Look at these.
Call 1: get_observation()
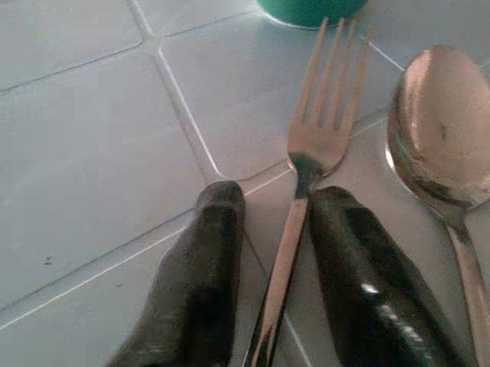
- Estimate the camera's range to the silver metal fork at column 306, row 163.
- 11.4 centimeters
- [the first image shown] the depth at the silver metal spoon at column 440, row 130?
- 10.9 centimeters
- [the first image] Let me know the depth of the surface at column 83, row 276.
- 9.6 centimeters
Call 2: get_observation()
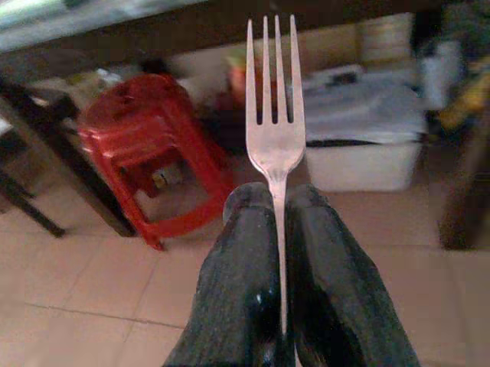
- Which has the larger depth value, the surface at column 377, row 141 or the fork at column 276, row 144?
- the surface at column 377, row 141
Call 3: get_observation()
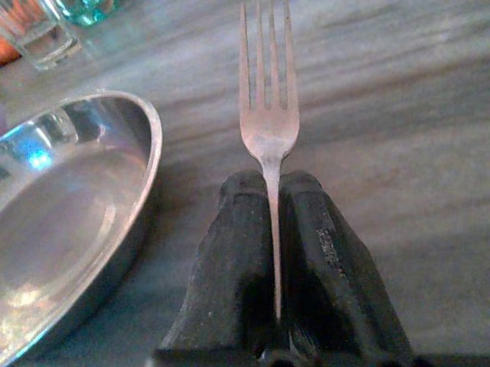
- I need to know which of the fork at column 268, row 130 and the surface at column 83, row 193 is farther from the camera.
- the surface at column 83, row 193
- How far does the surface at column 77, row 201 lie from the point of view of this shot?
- 16.4 centimeters
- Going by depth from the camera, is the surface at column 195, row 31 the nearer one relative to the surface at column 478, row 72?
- nope
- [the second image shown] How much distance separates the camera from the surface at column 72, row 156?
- 87.7 centimeters
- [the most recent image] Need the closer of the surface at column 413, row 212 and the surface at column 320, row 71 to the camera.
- the surface at column 413, row 212
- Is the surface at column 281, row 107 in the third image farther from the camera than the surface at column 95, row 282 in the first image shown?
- yep
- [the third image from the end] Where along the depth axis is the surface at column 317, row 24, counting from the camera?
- 15.2 centimeters
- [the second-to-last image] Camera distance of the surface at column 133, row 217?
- 92.3 centimeters
